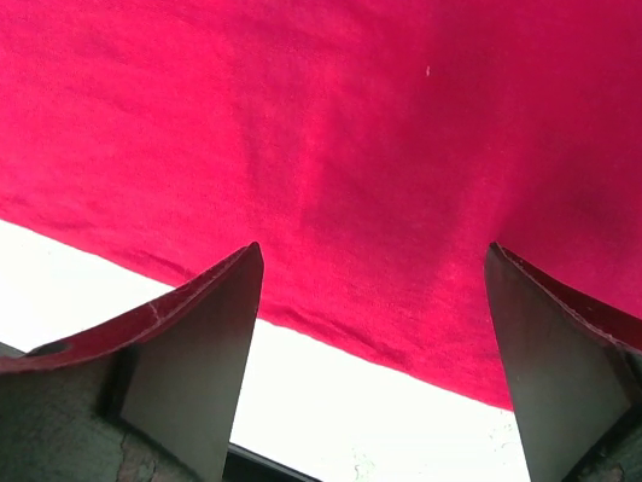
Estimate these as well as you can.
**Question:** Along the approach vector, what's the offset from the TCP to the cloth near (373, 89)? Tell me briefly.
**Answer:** Roughly 35 mm.

